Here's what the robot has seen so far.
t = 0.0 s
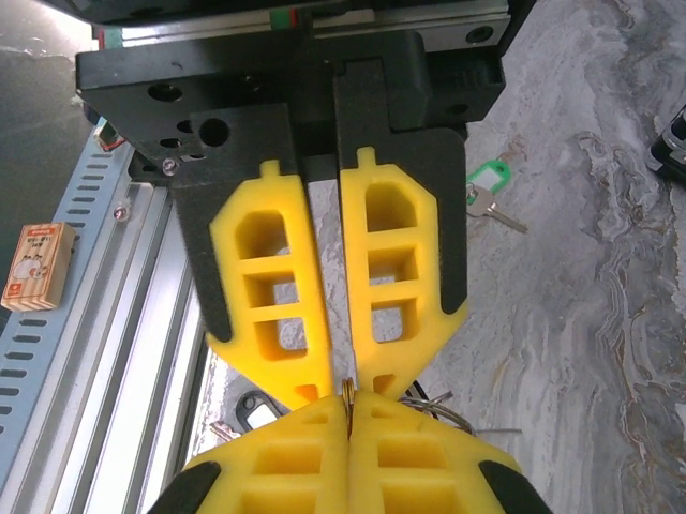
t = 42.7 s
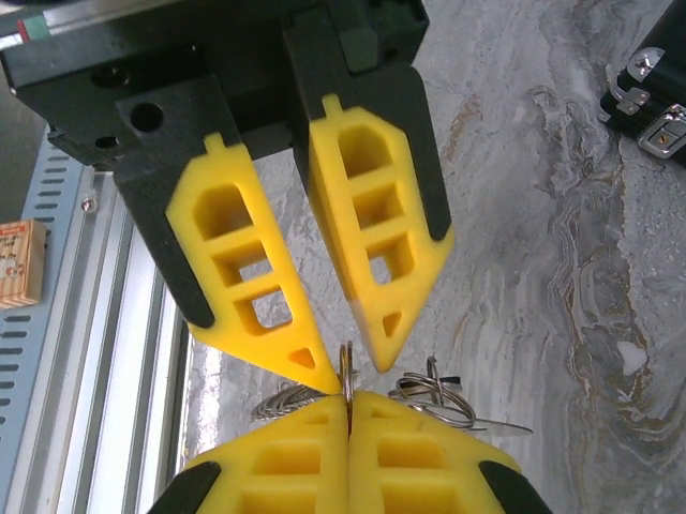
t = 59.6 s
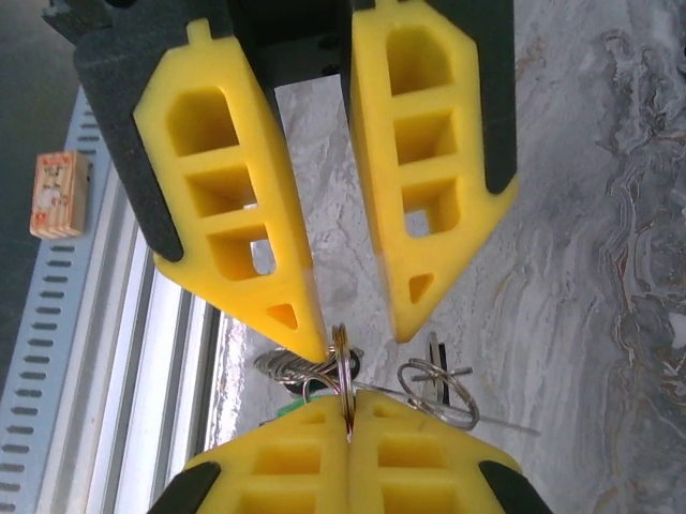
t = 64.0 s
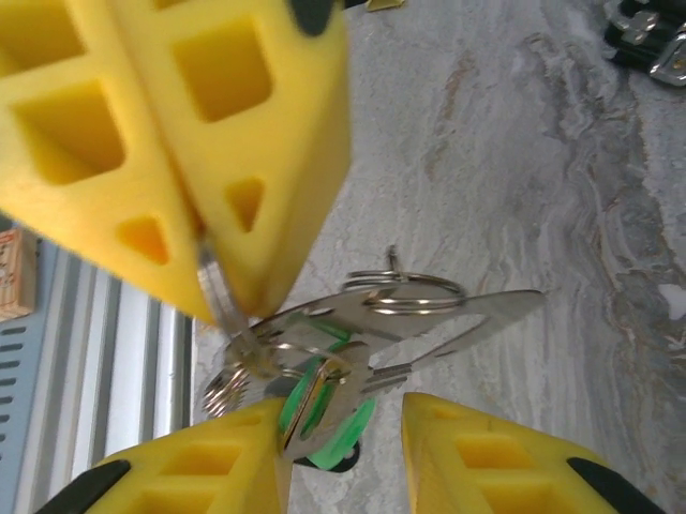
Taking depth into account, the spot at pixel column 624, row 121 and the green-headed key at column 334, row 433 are 12.2 inches apart.
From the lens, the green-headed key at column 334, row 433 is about 4.0 inches away.
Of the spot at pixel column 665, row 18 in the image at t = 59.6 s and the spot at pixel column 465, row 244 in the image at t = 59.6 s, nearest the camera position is the spot at pixel column 465, row 244 in the image at t = 59.6 s.
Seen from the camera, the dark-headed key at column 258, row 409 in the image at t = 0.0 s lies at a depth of 9.8 inches.
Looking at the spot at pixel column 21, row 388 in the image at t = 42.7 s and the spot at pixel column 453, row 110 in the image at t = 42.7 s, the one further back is the spot at pixel column 453, row 110 in the image at t = 42.7 s.
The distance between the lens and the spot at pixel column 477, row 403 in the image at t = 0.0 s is 9.8 inches.
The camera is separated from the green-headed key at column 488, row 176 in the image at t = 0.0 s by 12.7 inches.
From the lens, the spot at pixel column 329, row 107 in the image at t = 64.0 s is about 2.0 inches away.
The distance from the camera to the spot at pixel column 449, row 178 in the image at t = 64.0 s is 11.3 inches.
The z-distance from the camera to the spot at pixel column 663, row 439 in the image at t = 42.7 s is 10.0 inches.
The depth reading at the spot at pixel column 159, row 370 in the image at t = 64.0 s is 10.1 inches.
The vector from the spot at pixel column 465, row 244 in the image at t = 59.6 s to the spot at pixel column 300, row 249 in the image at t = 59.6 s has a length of 1.2 inches.
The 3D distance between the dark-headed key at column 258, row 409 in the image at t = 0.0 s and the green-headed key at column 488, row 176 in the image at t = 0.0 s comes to 9.2 inches.
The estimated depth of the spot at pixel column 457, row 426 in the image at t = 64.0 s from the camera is 2.9 inches.
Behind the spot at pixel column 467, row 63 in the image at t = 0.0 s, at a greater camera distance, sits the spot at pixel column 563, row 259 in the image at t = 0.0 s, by 7.4 inches.
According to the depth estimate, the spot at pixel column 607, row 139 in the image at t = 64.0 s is 11.3 inches from the camera.
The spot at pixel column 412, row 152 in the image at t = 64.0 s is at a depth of 11.7 inches.
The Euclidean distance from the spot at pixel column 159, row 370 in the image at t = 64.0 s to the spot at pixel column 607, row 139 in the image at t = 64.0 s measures 13.2 inches.
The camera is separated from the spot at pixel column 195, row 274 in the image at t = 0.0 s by 3.4 inches.
